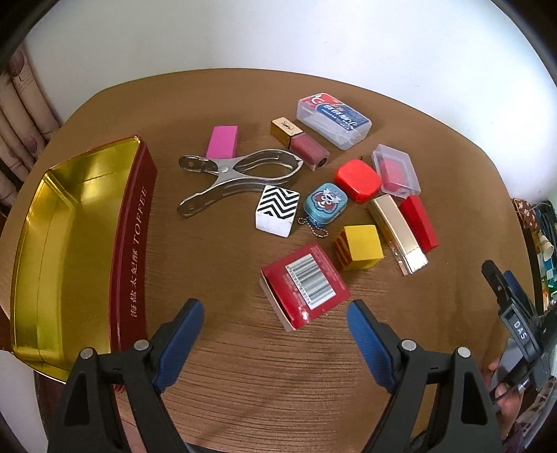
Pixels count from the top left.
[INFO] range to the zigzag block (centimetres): 16
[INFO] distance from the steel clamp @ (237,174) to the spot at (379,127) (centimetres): 25
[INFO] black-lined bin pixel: No black-lined bin visible.
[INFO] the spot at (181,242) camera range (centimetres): 18
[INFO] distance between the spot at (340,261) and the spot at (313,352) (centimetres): 8
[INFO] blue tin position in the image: (326,202)
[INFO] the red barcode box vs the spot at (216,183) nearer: red barcode box
